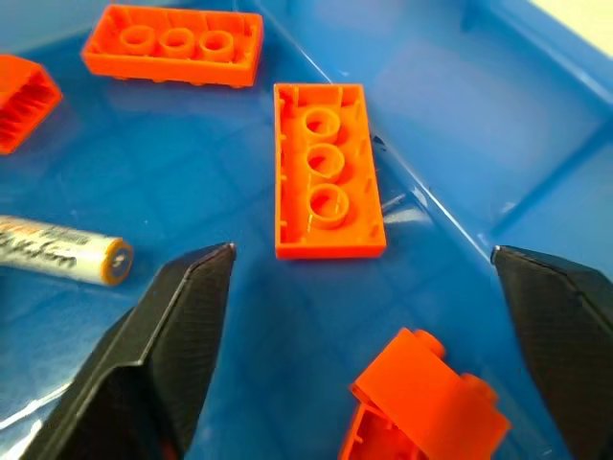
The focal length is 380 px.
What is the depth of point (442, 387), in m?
0.09
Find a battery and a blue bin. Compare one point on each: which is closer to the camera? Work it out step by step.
Battery: pixel (36, 246), depth ≈ 9.9 cm
Blue bin: pixel (154, 176), depth ≈ 12.6 cm
Comparison: 9.9 < 12.6
Closer: battery
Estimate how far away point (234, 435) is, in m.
0.09
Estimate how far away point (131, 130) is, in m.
0.13
